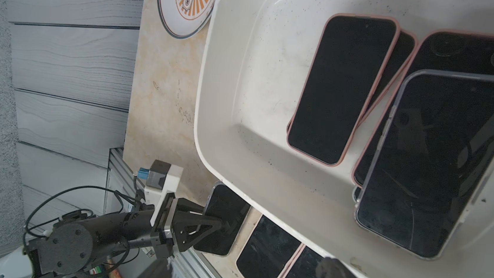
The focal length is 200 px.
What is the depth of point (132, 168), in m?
0.609
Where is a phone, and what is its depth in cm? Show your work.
Location: (357, 44)
Endpoints: (310, 70), (371, 96)
Apparent size = sqrt((371 - 310)^2 + (96 - 70)^2) = 66 px
Actual size: about 7.0 cm
Depth = focal length * actual size / apparent size = 200 * 7.0 / 66 = 21.2 cm
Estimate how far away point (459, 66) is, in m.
0.168
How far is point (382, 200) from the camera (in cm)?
19.9
